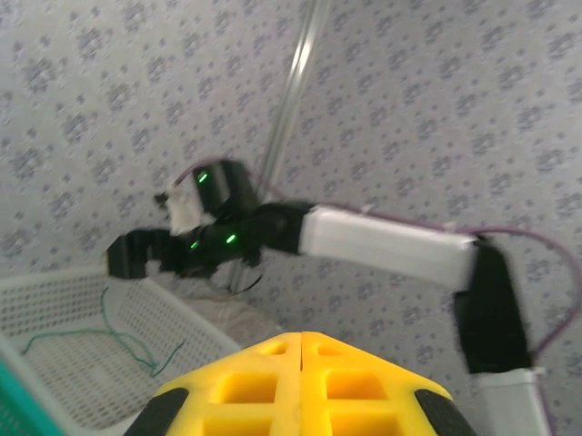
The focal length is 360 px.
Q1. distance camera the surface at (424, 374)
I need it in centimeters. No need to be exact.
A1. 77 centimetres

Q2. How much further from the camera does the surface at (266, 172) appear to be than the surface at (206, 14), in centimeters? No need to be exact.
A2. 29 centimetres

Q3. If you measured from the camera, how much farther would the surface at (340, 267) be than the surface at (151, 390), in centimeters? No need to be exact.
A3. 31 centimetres

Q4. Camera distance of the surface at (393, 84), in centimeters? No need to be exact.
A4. 79 centimetres

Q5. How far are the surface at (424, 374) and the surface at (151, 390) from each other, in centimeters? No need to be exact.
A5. 55 centimetres

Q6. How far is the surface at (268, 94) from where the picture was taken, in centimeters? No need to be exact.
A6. 88 centimetres

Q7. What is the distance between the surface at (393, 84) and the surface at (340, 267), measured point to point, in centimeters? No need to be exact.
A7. 44 centimetres

